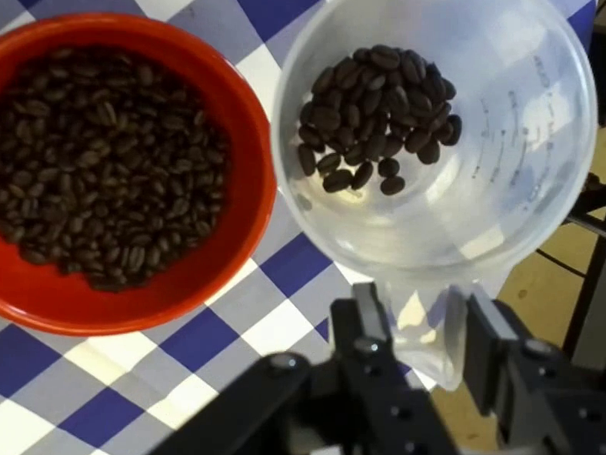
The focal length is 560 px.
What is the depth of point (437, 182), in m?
0.224
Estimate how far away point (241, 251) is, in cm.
30.1
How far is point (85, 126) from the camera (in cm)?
27.0
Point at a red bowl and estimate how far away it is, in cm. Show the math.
Location: (3, 270)
Opposite edges: (71, 15), (112, 334)
Size in the image = √((112 − 71)² + (334 − 15)²) = 322 px
Physical size ≈ 15.2 cm
Depth = focal length × physical size ÷ size in the image = 560 × 15.2 ÷ 322 = 26.4 cm
